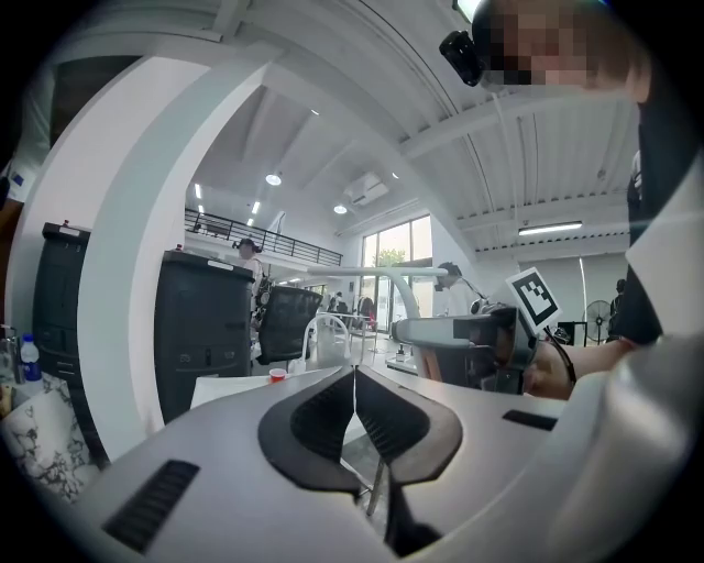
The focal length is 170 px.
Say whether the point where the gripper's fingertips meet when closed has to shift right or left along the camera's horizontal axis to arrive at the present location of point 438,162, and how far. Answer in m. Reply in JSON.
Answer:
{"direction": "right", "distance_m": 1.022}

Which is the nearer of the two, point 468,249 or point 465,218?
point 465,218

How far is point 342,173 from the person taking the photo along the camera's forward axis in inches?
195.79

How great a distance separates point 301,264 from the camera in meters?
6.499

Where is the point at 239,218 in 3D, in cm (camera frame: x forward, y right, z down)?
(557.5, -445.5, -252.1)

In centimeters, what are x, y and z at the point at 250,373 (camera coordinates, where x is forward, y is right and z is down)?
(85.7, -63.1, 56.8)

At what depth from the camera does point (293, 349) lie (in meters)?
1.277

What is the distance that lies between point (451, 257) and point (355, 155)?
4.118 m

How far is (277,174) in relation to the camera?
477.6 cm

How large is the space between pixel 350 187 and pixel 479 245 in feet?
14.792

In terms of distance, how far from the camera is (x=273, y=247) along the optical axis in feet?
19.784

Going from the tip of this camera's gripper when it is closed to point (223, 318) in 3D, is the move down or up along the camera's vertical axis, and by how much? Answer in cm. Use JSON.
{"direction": "down", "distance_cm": 13.3}

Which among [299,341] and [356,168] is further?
[356,168]

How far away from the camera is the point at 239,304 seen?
0.802 meters

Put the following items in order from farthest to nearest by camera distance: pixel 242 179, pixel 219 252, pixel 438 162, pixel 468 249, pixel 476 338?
pixel 242 179
pixel 219 252
pixel 468 249
pixel 438 162
pixel 476 338

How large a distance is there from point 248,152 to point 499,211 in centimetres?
683.4

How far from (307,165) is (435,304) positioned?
5938 millimetres

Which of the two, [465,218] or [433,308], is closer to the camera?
[465,218]

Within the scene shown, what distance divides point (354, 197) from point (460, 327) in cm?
627.0

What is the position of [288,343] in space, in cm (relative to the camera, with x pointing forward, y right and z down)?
(126.2, -51.8, 50.6)

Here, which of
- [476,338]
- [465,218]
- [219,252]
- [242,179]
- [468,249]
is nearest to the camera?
[476,338]

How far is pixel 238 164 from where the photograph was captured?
4.379 m

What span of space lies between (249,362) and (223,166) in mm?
6839

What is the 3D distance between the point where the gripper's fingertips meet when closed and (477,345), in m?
0.120

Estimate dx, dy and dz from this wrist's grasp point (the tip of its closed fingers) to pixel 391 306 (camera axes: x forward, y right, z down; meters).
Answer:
(5.606, 1.359, 0.805)

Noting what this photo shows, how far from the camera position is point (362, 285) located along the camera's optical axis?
6.784 m

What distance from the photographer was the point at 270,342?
113.4cm
